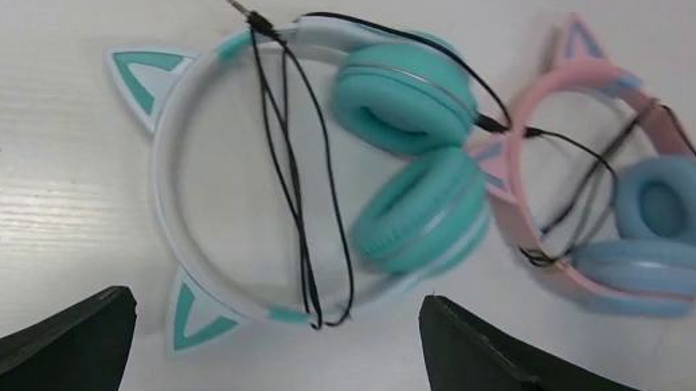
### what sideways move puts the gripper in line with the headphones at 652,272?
259 millimeters right.

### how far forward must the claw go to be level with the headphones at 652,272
140 millimeters.

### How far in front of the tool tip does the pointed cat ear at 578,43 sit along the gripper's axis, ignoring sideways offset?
294 millimeters.

